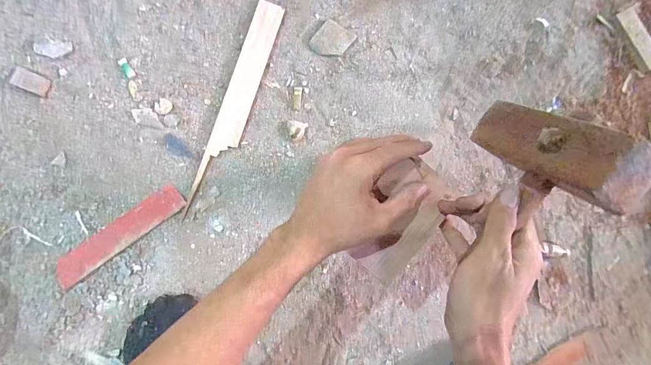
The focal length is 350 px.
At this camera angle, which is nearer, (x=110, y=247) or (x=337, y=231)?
(x=337, y=231)

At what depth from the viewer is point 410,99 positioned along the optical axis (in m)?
0.535

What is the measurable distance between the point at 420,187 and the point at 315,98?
0.759 feet

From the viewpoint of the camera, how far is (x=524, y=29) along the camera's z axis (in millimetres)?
572

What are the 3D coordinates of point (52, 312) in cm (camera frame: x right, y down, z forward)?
(-34.1, 16.3, 43.9)

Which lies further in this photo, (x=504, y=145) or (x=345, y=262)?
(x=345, y=262)

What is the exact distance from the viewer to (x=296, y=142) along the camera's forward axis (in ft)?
1.625

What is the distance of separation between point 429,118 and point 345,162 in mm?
278

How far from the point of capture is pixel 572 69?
0.582m

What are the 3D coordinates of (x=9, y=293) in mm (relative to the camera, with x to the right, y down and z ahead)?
(-390, 137, 435)

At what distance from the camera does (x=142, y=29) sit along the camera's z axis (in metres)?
0.474

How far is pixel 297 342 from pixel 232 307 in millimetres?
236

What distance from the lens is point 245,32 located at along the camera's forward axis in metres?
0.492

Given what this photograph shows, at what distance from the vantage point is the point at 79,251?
1.465 feet

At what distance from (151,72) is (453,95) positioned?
43.8 cm

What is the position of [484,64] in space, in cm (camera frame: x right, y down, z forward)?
(25.2, -18.8, 55.9)

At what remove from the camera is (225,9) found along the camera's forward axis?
49.2cm

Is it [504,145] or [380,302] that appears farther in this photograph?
[380,302]

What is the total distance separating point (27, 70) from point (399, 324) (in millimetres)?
592

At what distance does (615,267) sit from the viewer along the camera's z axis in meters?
0.571

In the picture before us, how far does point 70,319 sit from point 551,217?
69.6 centimetres
